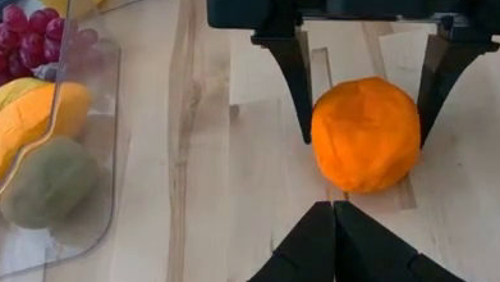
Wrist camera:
Measured across, the orange at pixel (365, 135) comes to 2.6 inches.
